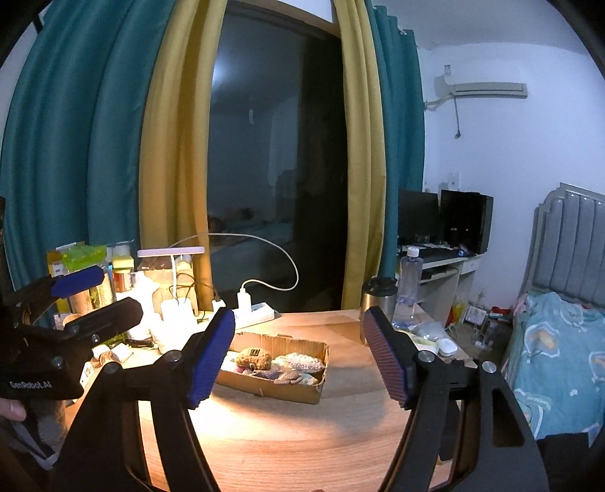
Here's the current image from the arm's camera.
From the camera, how far is the surface at (x=377, y=142)?
A) 25 in B) 39 in C) 16 in
B)

Is the surface at (x=202, y=226) nearer than 70 in to the camera or not?
A) Yes B) No
A)

Distance from the surface at (x=274, y=104) to the surface at (x=397, y=311)?
A) 22 in B) 43 in
B)

